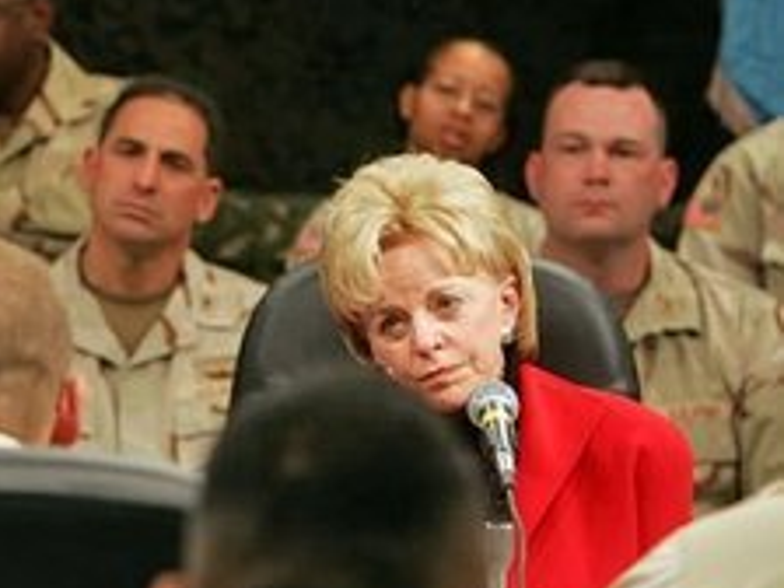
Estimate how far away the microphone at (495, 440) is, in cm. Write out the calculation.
Opposite edges: (472, 393), (515, 483)
Real span across the line of sight ≈ 9.6 cm
Apparent span = √((515 − 472)² + (483 − 393)²) = 100 px
Focal length ≈ 7920 px
Distance from the camera = focal length × real span ÷ apparent span = 7920 × 9.6 ÷ 100 = 760.3 cm
